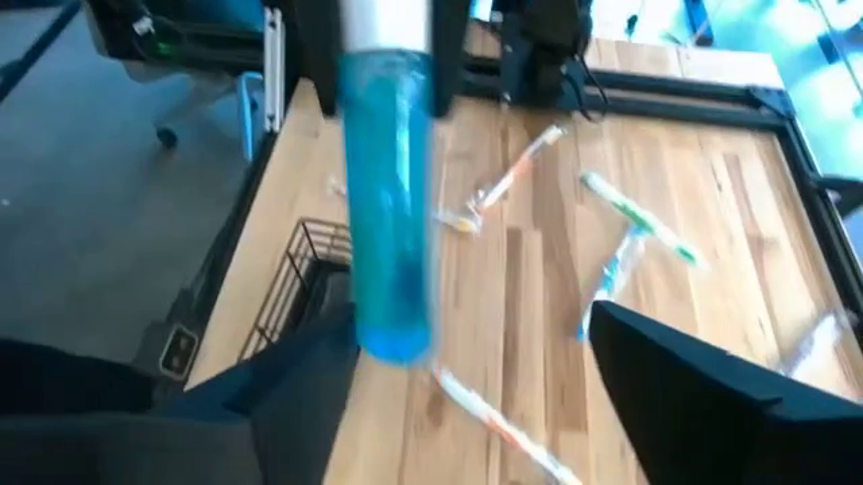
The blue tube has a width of 18 millimetres.
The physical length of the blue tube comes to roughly 71 millimetres.
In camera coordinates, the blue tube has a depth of 94 millimetres.
